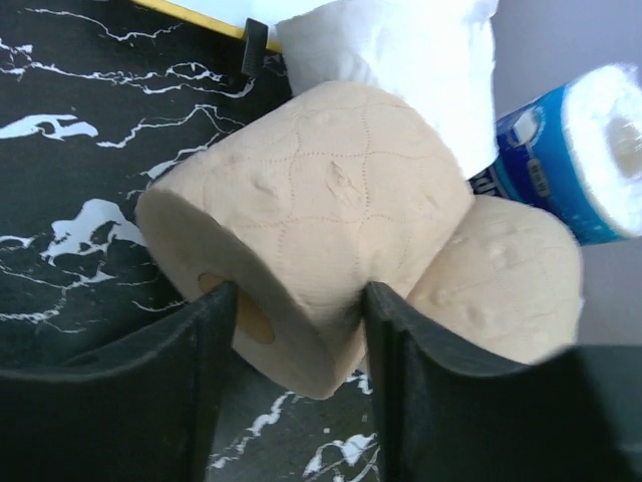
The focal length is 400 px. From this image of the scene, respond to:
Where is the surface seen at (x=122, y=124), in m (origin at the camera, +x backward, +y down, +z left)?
(-0.208, -0.064, 0.106)

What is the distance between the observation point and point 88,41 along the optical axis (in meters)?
0.209

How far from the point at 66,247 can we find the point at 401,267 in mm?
149

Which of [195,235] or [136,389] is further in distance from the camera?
[195,235]

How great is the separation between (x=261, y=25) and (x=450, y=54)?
0.361 feet

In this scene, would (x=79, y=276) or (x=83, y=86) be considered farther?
(x=83, y=86)

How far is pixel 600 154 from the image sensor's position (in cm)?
22.6

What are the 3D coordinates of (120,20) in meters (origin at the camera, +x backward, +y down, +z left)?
(-0.223, -0.128, 0.115)

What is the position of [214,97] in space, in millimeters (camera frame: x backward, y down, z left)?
(-244, -91, 67)

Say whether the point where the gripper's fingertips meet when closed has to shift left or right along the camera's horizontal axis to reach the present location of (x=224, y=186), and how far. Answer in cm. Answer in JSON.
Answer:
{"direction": "left", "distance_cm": 2.4}

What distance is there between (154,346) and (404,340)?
56 millimetres

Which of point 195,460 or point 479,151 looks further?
point 479,151

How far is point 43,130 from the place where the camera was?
0.185 m

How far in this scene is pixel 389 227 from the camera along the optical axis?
144mm

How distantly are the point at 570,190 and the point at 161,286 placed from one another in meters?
0.233

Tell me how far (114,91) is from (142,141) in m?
0.030

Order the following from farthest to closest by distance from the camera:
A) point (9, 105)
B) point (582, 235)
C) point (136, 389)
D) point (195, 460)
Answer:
1. point (582, 235)
2. point (9, 105)
3. point (195, 460)
4. point (136, 389)

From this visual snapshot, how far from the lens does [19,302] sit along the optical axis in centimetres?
16.3

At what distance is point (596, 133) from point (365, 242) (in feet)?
0.604

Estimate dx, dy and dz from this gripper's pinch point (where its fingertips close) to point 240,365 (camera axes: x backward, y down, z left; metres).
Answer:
(-0.060, 0.047, 0.035)

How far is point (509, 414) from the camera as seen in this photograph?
50 millimetres

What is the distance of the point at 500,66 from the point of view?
0.385 meters

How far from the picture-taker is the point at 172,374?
8.3 cm

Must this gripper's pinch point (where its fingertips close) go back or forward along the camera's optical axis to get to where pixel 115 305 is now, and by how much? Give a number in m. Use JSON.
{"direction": "forward", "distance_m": 0.034}

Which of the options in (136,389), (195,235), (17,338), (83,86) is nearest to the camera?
(136,389)

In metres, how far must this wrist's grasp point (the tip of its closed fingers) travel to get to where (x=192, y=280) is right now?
0.051

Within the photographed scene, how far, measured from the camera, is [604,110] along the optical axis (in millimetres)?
234
